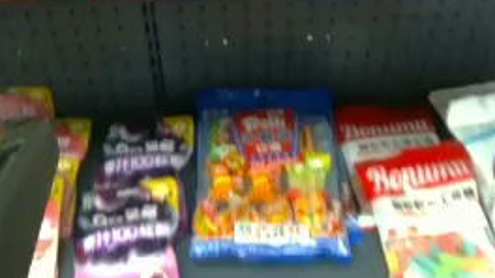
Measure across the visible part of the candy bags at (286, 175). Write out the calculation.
Real size ≈ 14.8 cm
Edges: (197, 175), (338, 175)
Apparent size = 338 - 197 = 141 px
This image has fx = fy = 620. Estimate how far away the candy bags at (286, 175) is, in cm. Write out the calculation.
Distance = focal length · real size / apparent size = 620 · 14.8 / 141 = 65.1 cm
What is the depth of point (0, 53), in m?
0.683
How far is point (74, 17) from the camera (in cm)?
65.5
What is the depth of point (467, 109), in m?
0.675
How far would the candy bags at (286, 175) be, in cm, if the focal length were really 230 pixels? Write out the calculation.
Distance = focal length · real size / apparent size = 230 · 14.8 / 141 = 24.1 cm
